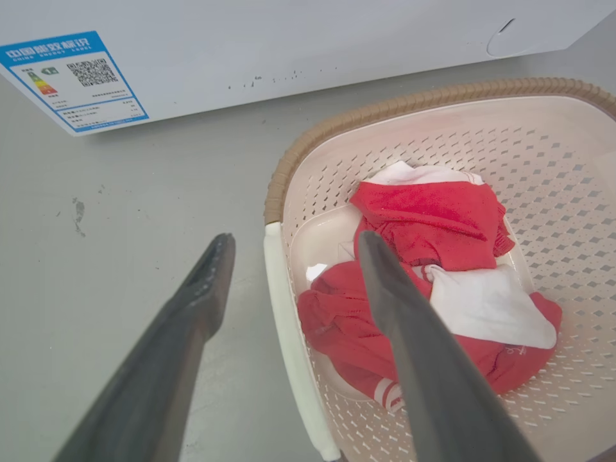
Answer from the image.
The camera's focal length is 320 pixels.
Input: I'd like to know which is nearer the camera: the point at <605, 133> or the point at <166, 268>. Use a full sentence.
Output: Comparing how far the point at <605, 133> and the point at <166, 268> are from the camera, the nearer is the point at <605, 133>.
Input: Find the distance between the point at <90, 384> and the camera. Roughly is fine. Tell me briefly.
Output: The depth of the point at <90, 384> is 29 cm.
Input: If I drew a straight line from the point at <554, 30> to the point at <605, 133>, how long would it be? Roughly is fine. Use a full sentence.
Output: distance from the point at <554, 30> to the point at <605, 133> is roughly 20 cm
Input: camera to the point at <308, 292> distance pls
Roughly is fine. Use a full sentence.
Output: Looking through the camera, the point at <308, 292> is about 29 cm away.
Input: If you measured straight from the point at <70, 280> to the point at <308, 292> with a ruler, what would you get? Roughly is fine. Use a full sentence.
Output: Taking depth into account, the point at <70, 280> and the point at <308, 292> are 24 cm apart.
Input: What distance is the point at <542, 205> from the camera at? Roughly is fine. Use a full sentence.
Output: From where the picture was taken, the point at <542, 205> is about 30 cm away.
